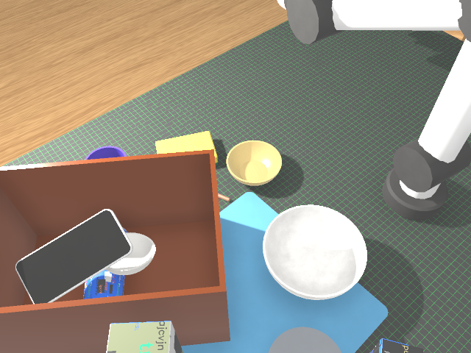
Find the distance between the phone seen at (73, 257) and the bowl seen at (314, 251). [centimetres] Use a full sentence. The distance separating the phone seen at (73, 257) and the bowl seen at (314, 251) is roughly 34.8 cm.
If I'm looking through this camera, how far away is the phone seen at (73, 257)? [centimetres] Use a full sentence. The picture puts the phone seen at (73, 257) at a depth of 55.6 cm.
Please determine whether the spot at (109, 17) is closer to the camera than the spot at (217, 151). True or false? False
Give an estimate of the distance between the spot at (346, 33) and the spot at (324, 237). [centimetres] Use a full sentence. The straight-line distance between the spot at (346, 33) and the spot at (324, 237) is 57.1 cm.
Compute the depth difference, the spot at (162, 10) minus the spot at (324, 237). [centimetres] Use a full sentence. Along the depth axis, the spot at (162, 10) lies beyond the spot at (324, 237) by 154.6 cm.
From where this photo was taken, how far away is the bowl seen at (314, 251)? [centimetres] Use a full sentence. The bowl seen at (314, 251) is at a depth of 66.4 cm.
